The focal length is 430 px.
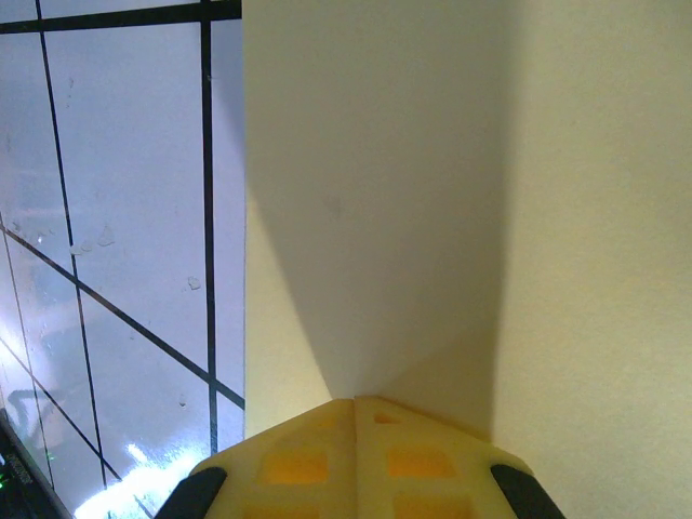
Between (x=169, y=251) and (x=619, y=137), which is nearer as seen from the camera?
(x=619, y=137)

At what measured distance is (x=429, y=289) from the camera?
2.99 inches

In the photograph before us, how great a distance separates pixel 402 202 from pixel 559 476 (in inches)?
2.04

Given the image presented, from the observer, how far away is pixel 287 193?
93mm

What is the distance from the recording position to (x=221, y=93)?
99 mm

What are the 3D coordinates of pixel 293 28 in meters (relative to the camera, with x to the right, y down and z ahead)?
(-0.010, -0.046, 0.082)

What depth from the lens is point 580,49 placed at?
54 mm

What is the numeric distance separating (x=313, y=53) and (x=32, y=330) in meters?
0.261

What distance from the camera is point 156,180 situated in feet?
0.413

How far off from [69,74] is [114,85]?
0.106 ft

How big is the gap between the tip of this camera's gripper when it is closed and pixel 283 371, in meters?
0.024

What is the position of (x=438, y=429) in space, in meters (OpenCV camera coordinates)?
(0.016, 0.029, 0.074)

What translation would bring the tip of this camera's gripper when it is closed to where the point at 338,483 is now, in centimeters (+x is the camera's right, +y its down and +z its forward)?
(-0.3, -0.4, -3.4)

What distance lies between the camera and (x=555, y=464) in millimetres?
68

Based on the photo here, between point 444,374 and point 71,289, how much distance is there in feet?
0.603

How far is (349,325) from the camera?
90mm

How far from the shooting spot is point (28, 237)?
217 millimetres

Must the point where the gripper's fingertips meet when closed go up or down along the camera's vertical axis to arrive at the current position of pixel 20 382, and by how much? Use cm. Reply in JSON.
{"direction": "down", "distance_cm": 5.1}

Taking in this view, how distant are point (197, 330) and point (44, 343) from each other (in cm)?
17.0

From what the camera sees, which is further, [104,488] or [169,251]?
[104,488]

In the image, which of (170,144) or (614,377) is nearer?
(614,377)

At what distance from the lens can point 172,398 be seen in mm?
152

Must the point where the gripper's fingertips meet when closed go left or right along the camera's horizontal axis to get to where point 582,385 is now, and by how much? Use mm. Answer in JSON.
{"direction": "right", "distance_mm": 33}

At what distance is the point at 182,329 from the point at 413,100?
10.3 centimetres

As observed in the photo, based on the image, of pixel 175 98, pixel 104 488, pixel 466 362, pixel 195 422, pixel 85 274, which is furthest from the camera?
pixel 104 488

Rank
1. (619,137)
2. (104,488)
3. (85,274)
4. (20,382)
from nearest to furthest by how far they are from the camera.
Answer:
(619,137)
(85,274)
(104,488)
(20,382)

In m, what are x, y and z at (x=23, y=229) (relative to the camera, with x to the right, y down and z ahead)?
(-0.168, -0.018, 0.220)
